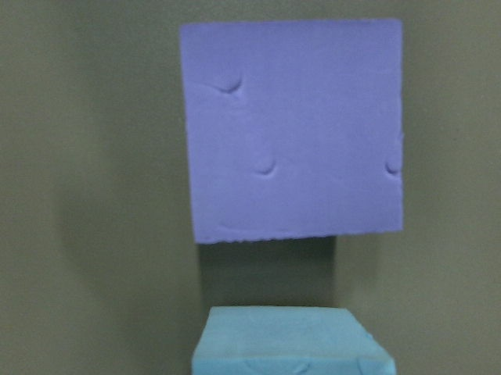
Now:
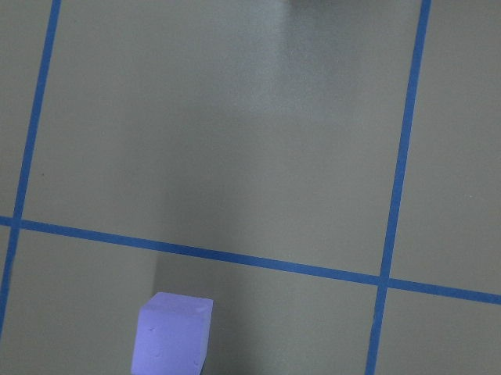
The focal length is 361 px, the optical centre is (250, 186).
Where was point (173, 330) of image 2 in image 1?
[306, 79]
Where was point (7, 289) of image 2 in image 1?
out of view
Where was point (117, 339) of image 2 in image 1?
[122, 204]
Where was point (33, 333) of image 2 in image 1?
out of view
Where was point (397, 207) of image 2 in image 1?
out of view
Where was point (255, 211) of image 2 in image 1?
out of view
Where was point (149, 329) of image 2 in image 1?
[227, 89]
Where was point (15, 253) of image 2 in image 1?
out of view
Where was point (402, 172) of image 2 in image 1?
out of view
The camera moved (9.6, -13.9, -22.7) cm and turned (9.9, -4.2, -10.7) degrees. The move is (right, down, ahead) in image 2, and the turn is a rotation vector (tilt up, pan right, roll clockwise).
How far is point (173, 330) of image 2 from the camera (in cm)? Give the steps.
Match in image 1: (306, 79)
Lens distortion: small
With the camera's turn undone = (306, 79) rotated by (-9.9, 4.2, 10.7) degrees = (344, 157)
Shift in y = 157 − 330 = -173 px
Pixels from centre = 157 − 186 = -29 px
Depth = (focal length × move down − pixels from centre × move ahead) ÷ shift = (361 × (-13.9) − (-29) × (-22.7)) ÷ (-173) = (-5017.9 − 658.3) ÷ (-173) = -5676.2 ÷ (-173) = 32.8 cm
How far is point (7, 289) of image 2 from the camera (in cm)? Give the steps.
Match in image 1: out of view, so can't triangulate
Depth ≈ 39.3 cm
